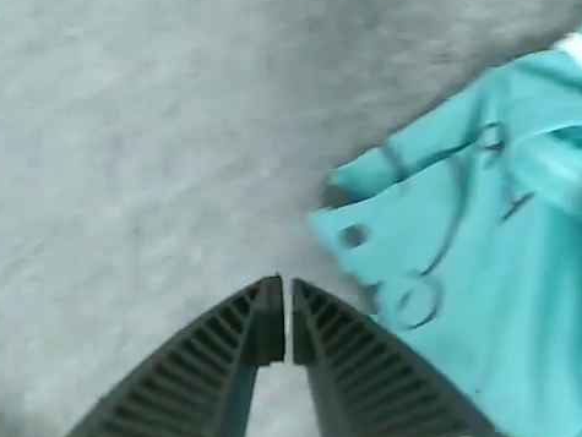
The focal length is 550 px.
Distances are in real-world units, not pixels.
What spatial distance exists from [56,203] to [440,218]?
0.19 m

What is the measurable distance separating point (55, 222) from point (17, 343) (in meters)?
0.06

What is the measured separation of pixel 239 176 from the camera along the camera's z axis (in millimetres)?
268

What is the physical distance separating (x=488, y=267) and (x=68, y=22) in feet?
0.76

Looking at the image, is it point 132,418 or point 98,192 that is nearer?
point 132,418

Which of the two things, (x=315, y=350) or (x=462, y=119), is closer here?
(x=315, y=350)

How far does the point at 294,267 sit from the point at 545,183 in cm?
11.8

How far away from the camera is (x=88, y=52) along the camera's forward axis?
0.905 ft

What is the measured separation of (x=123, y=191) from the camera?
0.28m

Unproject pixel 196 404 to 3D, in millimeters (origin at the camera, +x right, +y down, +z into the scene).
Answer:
(-15, 30, 92)

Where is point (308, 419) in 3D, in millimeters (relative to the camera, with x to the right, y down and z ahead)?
(8, 95, 265)

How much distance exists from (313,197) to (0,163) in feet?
0.52

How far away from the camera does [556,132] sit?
0.23 m

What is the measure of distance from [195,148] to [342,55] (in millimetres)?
84

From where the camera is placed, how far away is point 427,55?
10.01 inches

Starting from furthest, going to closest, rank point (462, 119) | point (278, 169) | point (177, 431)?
point (278, 169), point (462, 119), point (177, 431)

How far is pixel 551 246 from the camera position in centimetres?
23.1

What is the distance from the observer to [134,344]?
27.6 cm

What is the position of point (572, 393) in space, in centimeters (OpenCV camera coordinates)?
(11.5, 7.1, 22.4)

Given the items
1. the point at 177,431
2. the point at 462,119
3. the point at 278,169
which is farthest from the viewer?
the point at 278,169

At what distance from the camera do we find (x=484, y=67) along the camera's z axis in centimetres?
25.1

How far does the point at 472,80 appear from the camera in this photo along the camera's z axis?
0.25 meters

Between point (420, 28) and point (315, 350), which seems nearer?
point (315, 350)
